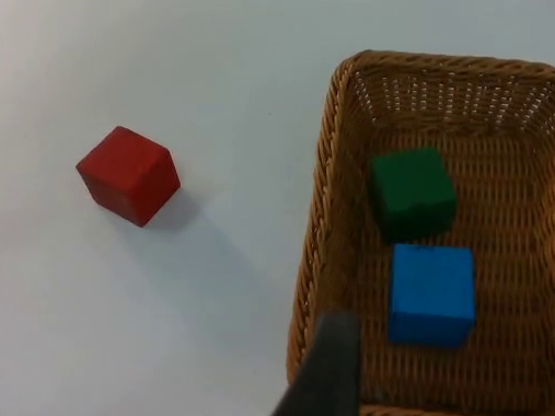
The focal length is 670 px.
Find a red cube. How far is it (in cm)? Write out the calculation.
Location: (128, 173)
Endpoints: (99, 144), (162, 206)
Size in pixels = √((162 - 99)² + (206 - 144)²) = 88 px
Real size ≈ 6.8 cm
Distance = focal length · real size / size in pixels = 670 · 6.8 / 88 = 51.8 cm
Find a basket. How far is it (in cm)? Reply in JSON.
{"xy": [461, 59], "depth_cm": 53.2}
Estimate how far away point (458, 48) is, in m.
0.638
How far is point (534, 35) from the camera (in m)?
0.646
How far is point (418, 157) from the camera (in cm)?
48.1
